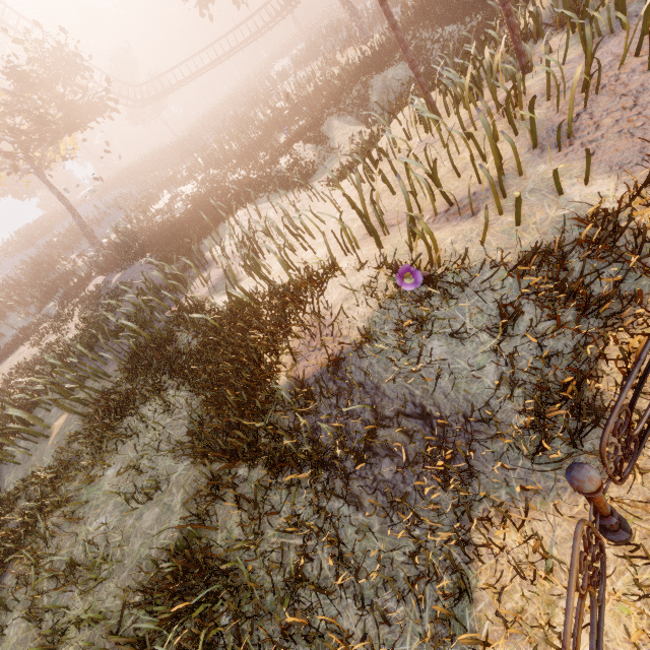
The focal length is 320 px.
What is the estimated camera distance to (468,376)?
390 cm

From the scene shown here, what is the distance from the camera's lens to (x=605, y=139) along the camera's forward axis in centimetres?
459

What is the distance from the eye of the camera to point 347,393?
4.34m

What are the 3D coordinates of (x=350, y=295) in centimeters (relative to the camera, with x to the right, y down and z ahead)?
(39, -46, 495)

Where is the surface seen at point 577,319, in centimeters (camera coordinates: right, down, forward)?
(268, -6, 346)

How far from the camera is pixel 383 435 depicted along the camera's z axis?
13.0ft

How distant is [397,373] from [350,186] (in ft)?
20.0

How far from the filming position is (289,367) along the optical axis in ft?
16.7

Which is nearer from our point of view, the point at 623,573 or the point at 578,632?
the point at 578,632

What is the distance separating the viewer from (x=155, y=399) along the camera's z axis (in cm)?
701

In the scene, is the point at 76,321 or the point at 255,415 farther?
the point at 76,321

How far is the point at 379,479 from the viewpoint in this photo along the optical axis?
3.76 m

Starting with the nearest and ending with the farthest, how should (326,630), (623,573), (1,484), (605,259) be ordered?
1. (623,573)
2. (326,630)
3. (605,259)
4. (1,484)

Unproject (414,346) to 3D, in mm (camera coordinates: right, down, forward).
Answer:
(1178, 286, 4258)

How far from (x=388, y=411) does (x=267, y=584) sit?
2.30 m

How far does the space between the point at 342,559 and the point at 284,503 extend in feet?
2.72

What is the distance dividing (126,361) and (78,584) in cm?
545

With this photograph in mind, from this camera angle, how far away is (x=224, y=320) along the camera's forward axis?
7.89 m

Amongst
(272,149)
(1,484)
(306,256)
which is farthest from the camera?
(272,149)

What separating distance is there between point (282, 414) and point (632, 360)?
13.1 feet

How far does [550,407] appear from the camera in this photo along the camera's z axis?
3371 mm

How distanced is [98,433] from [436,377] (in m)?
6.94

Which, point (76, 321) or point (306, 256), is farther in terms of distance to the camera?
point (76, 321)
